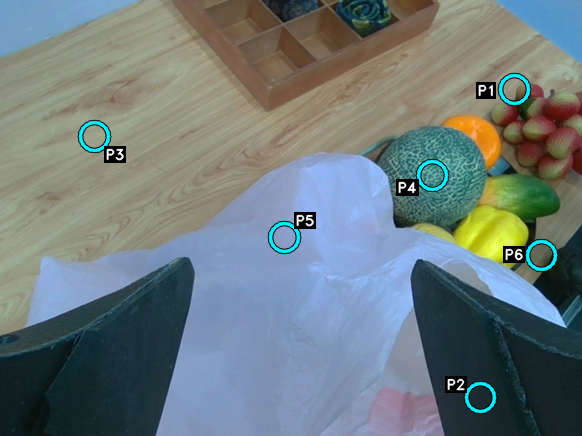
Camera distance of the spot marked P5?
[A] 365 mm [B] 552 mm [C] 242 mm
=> C
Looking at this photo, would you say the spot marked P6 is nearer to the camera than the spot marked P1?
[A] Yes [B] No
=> A
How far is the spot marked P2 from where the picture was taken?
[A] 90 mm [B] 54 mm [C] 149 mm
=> A
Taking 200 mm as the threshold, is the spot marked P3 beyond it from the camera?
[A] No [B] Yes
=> B
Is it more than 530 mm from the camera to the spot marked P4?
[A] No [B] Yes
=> A
